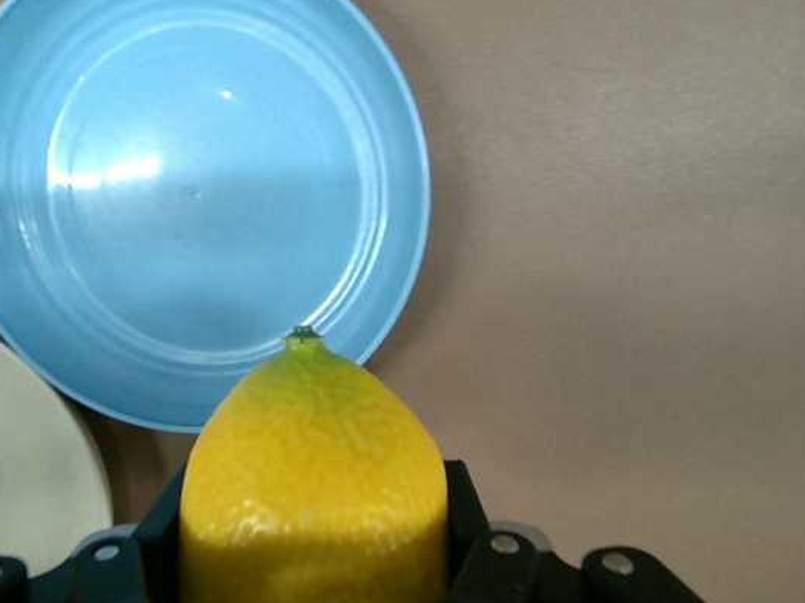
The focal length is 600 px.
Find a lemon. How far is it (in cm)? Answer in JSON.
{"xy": [314, 513], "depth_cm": 10.3}
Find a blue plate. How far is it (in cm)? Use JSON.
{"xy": [186, 155], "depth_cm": 25.4}
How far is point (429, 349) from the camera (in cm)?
26.3
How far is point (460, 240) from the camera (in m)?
0.25
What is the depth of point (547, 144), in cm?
24.4
